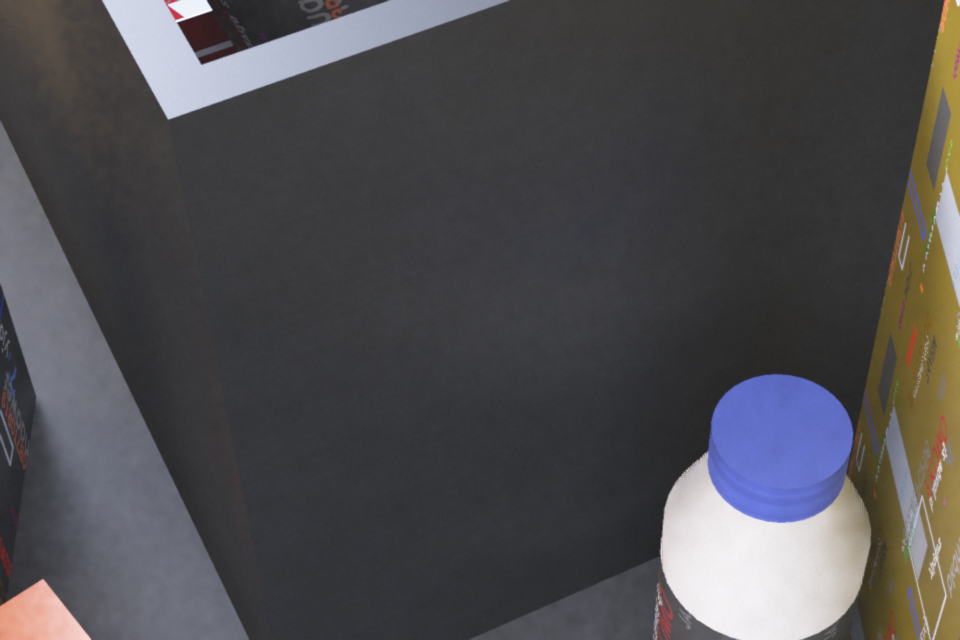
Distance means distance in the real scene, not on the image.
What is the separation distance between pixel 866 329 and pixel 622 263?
98mm

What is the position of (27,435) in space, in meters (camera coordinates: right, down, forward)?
(-0.129, 0.033, 0.584)

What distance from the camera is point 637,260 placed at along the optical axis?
454 millimetres

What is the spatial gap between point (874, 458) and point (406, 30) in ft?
0.566

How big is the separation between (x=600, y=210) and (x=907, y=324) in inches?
2.76

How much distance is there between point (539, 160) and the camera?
41.4cm

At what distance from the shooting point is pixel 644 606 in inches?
21.61

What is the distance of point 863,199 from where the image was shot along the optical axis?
478 mm

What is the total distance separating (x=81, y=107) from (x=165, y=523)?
0.148 metres

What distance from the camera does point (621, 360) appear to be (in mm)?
480

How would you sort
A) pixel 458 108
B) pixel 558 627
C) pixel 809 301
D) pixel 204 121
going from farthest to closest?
1. pixel 558 627
2. pixel 809 301
3. pixel 458 108
4. pixel 204 121

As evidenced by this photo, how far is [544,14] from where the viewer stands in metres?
0.384

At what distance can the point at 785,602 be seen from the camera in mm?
448

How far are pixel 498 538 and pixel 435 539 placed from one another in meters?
0.020

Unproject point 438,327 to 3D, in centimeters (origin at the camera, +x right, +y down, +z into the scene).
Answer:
(-0.9, 0.2, 43.9)

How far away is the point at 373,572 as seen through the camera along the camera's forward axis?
0.498m

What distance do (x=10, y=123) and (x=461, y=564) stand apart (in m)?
0.227

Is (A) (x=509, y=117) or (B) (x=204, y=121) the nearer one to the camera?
(B) (x=204, y=121)

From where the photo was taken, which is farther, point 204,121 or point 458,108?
point 458,108

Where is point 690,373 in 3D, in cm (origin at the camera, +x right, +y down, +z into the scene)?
(5.1, 1.3, 49.8)

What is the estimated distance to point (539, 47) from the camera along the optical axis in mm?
390

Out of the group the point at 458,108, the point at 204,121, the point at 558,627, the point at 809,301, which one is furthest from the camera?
the point at 558,627

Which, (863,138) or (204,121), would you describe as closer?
(204,121)
